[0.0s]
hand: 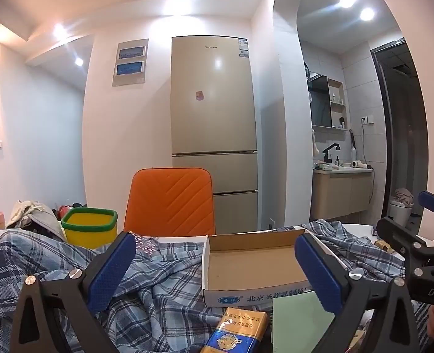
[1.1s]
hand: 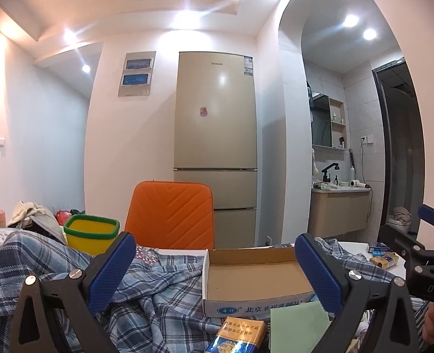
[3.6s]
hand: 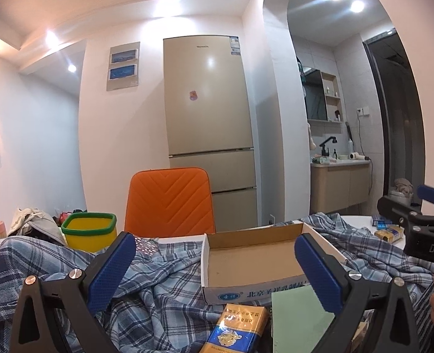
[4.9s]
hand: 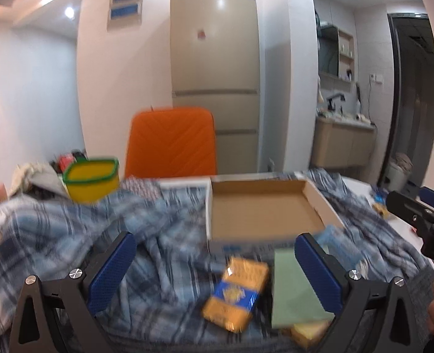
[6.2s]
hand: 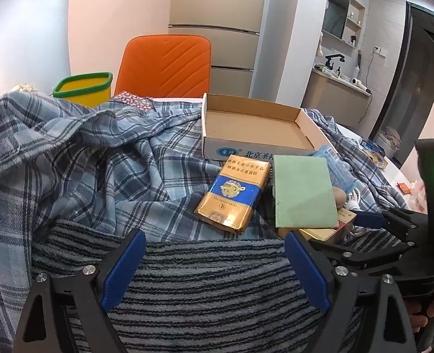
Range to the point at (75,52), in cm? 99 cm.
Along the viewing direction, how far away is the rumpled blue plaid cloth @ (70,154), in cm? 18 cm.
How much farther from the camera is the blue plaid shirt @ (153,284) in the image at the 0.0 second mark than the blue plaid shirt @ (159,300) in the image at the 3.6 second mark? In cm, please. 4 cm.
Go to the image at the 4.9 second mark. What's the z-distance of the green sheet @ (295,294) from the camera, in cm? 17 cm.
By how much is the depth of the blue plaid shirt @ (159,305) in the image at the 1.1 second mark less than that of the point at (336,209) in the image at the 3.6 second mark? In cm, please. 117 cm.
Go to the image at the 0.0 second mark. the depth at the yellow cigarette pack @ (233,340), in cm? 14 cm.
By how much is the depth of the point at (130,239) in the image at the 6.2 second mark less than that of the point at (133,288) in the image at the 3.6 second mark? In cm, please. 13 cm.
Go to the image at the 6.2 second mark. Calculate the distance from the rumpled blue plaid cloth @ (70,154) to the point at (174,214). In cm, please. 15 cm.
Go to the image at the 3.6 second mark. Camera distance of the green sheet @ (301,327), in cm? 14 cm.
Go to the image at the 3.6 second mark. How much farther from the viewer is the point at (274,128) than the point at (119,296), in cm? 117 cm.
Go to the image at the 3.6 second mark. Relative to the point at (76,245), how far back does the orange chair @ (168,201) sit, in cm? 39 cm.
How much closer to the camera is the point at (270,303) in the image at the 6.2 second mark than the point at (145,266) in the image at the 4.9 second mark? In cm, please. 13 cm.
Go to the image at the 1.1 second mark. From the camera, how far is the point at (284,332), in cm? 15 cm.
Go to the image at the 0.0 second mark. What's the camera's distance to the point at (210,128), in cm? 109 cm.
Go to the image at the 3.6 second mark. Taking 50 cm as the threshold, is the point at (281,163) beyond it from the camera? Yes.
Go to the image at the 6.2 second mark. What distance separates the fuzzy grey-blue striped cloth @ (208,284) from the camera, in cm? 12 cm.
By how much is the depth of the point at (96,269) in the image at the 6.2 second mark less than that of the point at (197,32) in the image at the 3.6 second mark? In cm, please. 141 cm.
